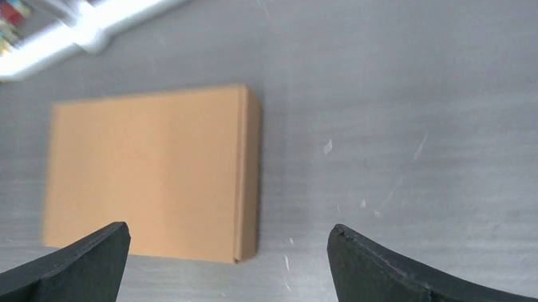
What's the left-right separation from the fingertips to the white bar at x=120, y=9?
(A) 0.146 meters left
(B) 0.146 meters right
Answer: A
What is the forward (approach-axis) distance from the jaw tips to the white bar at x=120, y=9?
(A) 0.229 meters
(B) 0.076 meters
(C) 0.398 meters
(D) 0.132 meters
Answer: C
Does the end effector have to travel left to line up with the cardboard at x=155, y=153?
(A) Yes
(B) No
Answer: A
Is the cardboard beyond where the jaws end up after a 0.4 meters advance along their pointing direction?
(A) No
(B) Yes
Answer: A
